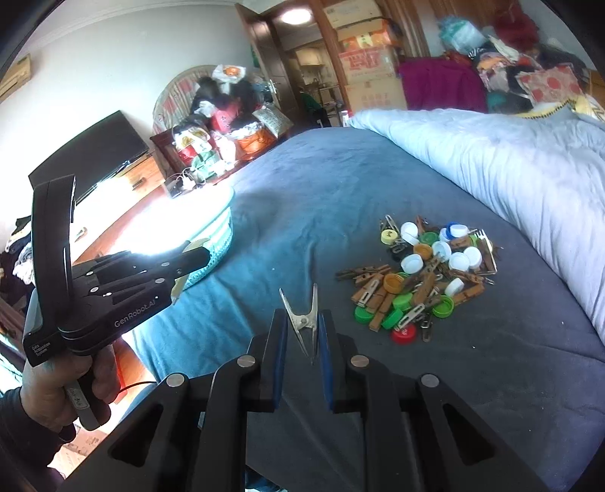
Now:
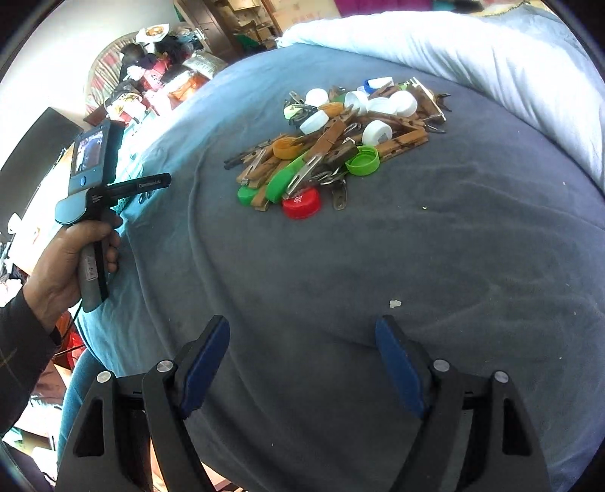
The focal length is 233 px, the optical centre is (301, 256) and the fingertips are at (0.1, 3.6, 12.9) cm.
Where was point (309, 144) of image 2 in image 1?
[410, 286]
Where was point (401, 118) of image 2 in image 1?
[470, 275]
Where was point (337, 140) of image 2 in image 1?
[430, 290]
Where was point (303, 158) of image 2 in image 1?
[410, 302]
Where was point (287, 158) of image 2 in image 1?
[393, 293]
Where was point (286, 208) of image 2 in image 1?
[395, 335]
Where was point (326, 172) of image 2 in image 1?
[423, 315]
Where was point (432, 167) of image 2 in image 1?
[483, 317]
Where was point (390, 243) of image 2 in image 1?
[451, 367]
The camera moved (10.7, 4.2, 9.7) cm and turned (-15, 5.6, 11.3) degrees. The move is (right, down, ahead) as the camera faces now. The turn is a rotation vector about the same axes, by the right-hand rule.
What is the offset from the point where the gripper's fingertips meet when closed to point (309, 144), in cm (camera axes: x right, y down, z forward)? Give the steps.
Same point in image 1: (410, 286)
Lens distortion: too large to triangulate
Depth by eye ≈ 19.9 cm
Right of the camera ≈ 0.7 cm
Down from the camera ≈ -10.4 cm
Offset = (right, down, depth) - fingertips = (0.7, -10.4, 19.9) - (0.1, 3.6, 12.9) = (0.6, -14.0, 7.0) cm
Would closing now pinch that exact spot? no
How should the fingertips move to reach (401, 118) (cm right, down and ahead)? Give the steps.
Same point in image 1: (470, 275)
Lens distortion: too large to triangulate
Depth by eye ≈ 18.0 cm
Right of the camera ≈ 9.5 cm
Down from the camera ≈ -13.2 cm
Offset = (right, down, depth) - fingertips = (9.5, -13.2, 18.0) - (0.1, 3.6, 12.9) = (9.4, -16.8, 5.1) cm
Would closing now pinch that exact spot? no
